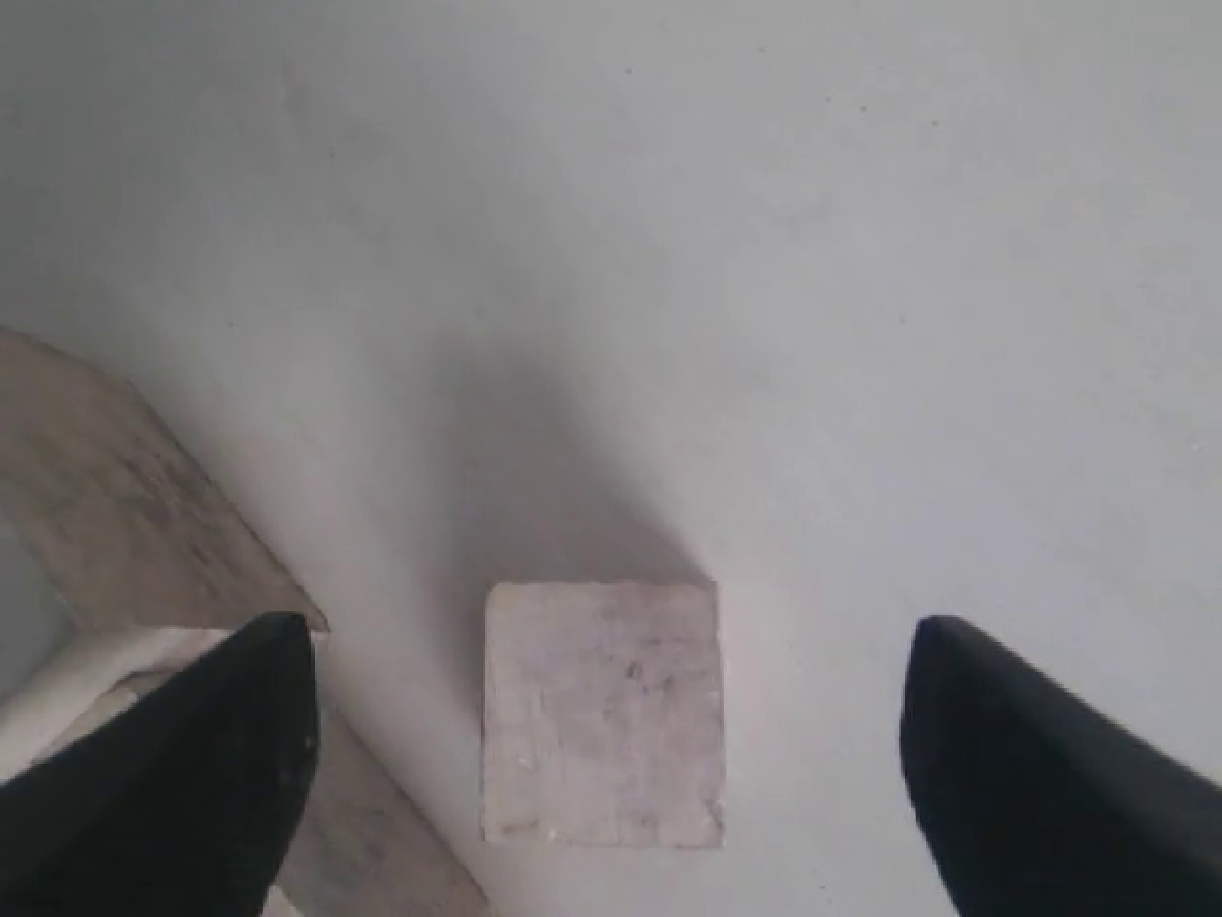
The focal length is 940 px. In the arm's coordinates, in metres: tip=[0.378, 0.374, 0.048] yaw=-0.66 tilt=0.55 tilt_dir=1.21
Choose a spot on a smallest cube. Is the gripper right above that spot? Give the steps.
Smallest cube: pixel (602, 723)
Spot straight below the gripper: (632, 654)
Gap right in the picture ≈ -0.005 m
Gap up in the picture ≈ -0.010 m
Picture right, in the arm's axes = (cos(yaw), sin(yaw)) = (cos(-0.66), sin(-0.66)) = (0.790, -0.613)
Picture up, in the arm's axes = (-sin(yaw), cos(yaw)) = (0.613, 0.790)
Move = gap right * picture right + gap up * picture up = -0.005 * (0.790, -0.613) + (-0.010) * (0.613, 0.790) = (-0.010, -0.005) m
Target = tip + move = (0.378, 0.374) + (-0.010, -0.005) = (0.368, 0.369) m
Length of the move = sqrt((-0.010)^2 + (-0.005)^2) = 0.011 m
Lined up (within 0.02 m)? 0.011 < 0.02, so yes
